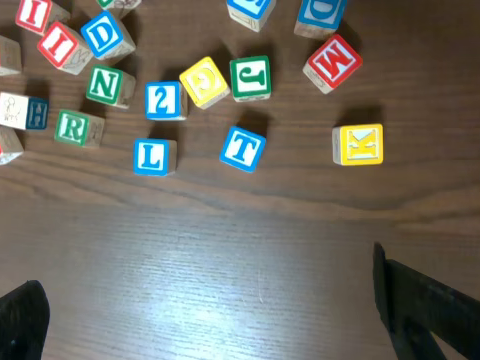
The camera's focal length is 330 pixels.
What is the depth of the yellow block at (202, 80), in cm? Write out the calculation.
True span ≈ 3.0 cm
Edges: (194, 66), (213, 98)
Span in pixels = sqrt((213 - 194)^2 + (98 - 66)^2) = 37 px
Distance = focal length * true span / span in pixels = 330 * 3.0 / 37 = 26.8 cm
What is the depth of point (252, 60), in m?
0.256
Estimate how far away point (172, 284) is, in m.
0.322
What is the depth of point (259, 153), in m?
0.263
